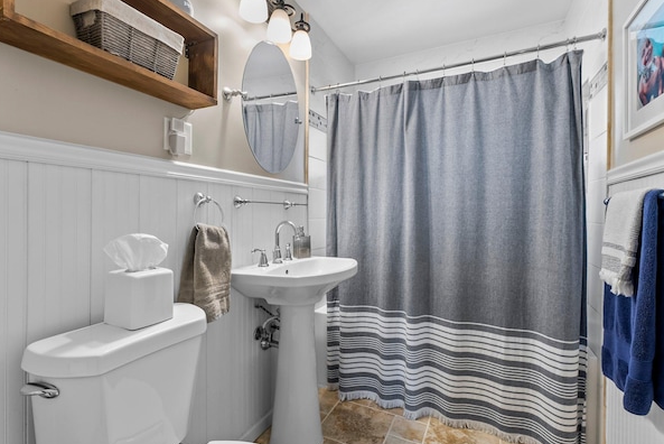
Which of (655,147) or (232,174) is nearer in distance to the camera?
(655,147)

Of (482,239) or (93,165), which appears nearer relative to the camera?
(93,165)

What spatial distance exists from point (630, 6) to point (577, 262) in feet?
3.24

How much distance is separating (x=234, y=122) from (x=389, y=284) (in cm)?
118

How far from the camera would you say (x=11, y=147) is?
0.77 metres

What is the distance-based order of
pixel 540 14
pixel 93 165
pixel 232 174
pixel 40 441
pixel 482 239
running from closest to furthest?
pixel 40 441 → pixel 93 165 → pixel 232 174 → pixel 482 239 → pixel 540 14

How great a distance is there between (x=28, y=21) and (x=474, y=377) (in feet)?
7.00

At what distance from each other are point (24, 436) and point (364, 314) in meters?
1.51

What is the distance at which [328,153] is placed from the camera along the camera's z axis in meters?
2.06

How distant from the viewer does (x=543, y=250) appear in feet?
5.22

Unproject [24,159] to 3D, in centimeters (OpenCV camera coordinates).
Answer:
(-74, -15, 80)

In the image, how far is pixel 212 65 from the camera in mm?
1219

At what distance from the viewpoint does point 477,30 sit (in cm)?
230

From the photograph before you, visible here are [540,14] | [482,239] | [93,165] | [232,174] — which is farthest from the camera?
[540,14]

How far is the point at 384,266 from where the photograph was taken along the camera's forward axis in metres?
1.92

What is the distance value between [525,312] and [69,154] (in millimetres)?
1917

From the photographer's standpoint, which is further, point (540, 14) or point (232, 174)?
point (540, 14)

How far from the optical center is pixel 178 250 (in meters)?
1.22

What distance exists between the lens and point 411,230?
72.5 inches

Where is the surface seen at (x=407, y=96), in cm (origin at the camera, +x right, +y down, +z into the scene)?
(41, -68, 185)

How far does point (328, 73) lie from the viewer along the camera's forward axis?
2.37 m

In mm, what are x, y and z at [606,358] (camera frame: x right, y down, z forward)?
(916, 454, 1171)

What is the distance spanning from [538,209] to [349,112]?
1113mm
